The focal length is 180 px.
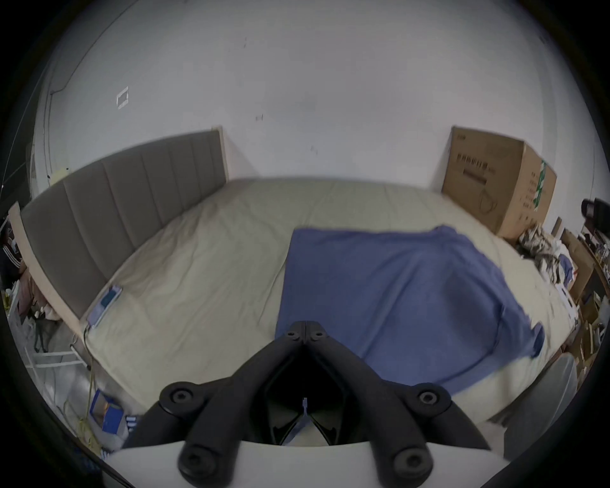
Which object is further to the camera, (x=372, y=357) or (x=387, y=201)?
(x=387, y=201)

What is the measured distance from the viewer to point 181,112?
847 millimetres

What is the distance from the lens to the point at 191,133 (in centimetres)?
67.6

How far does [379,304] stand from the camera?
31.5 centimetres

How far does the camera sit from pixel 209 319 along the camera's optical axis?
0.936ft

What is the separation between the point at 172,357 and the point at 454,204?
4.345 ft

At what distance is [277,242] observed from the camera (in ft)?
1.596

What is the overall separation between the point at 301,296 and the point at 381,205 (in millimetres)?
564

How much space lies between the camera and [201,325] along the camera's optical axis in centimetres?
27.3

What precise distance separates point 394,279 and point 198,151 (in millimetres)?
1012

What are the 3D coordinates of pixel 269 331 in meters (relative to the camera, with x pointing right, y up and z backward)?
(-0.060, -0.145, -0.274)

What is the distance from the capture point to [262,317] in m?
0.297

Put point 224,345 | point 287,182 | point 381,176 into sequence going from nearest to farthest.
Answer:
point 224,345
point 287,182
point 381,176

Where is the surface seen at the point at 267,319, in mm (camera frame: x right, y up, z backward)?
(-66, -131, -293)

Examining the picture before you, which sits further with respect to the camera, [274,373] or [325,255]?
[325,255]

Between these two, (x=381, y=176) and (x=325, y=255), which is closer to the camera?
(x=325, y=255)

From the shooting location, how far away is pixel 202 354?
8.92 inches

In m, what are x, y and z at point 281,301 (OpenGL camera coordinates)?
(-0.045, -0.106, -0.327)

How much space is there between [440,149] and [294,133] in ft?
3.220

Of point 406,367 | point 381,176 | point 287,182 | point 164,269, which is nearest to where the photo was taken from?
point 406,367

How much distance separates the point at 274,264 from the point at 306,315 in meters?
0.157

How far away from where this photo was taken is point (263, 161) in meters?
1.065

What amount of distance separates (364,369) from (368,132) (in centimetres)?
117.0
